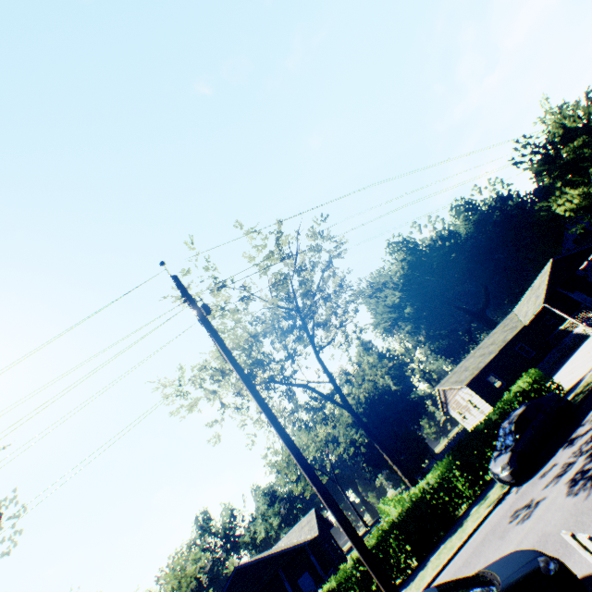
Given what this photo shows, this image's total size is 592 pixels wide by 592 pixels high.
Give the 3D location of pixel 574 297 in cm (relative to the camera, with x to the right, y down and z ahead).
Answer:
(2746, 14, 2914)

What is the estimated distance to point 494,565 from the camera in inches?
235

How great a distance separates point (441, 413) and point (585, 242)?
36.4 metres

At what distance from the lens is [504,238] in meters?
59.7

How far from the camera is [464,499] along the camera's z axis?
16.6 meters

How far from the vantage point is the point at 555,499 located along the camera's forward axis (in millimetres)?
8938

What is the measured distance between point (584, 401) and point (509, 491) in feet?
18.9

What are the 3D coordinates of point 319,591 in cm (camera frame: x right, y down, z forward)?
(120, 1506, 1509)

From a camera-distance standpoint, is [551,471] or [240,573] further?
[240,573]

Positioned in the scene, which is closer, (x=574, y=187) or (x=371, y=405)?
(x=574, y=187)

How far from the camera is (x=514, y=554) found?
5918mm

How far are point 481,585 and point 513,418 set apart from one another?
10649mm

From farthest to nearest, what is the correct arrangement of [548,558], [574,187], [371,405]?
[371,405] → [574,187] → [548,558]

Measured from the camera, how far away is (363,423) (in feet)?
71.2

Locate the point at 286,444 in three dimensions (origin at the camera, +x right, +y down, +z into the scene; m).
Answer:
(-0.22, 3.29, 6.56)

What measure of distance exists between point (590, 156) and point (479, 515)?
14362 millimetres

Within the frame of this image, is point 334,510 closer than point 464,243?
Yes

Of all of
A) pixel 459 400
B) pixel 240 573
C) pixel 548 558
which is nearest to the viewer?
pixel 548 558

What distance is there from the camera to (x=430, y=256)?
58125 millimetres

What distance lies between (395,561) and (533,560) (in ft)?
42.9

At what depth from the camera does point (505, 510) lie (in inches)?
452

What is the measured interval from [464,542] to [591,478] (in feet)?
21.6

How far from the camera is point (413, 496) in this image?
54.1 feet
